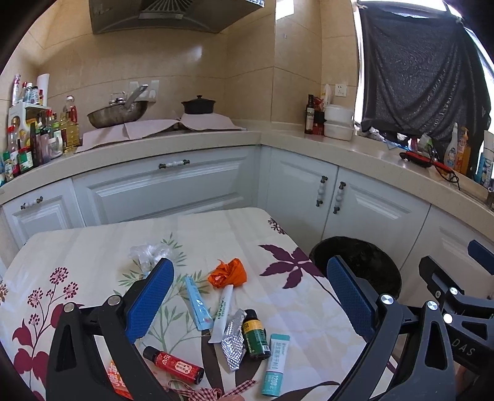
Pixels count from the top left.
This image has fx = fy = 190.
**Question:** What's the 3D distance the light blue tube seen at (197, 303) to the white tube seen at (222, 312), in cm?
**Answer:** 3.8 centimetres

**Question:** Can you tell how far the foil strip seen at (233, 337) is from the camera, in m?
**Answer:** 0.183 metres

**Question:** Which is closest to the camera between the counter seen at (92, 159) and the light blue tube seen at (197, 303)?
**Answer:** the light blue tube

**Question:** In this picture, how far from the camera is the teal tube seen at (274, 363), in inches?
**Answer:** 6.3 inches

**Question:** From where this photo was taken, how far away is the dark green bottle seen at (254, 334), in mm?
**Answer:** 183 millimetres

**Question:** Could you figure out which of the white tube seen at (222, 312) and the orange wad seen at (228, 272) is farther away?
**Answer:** the orange wad

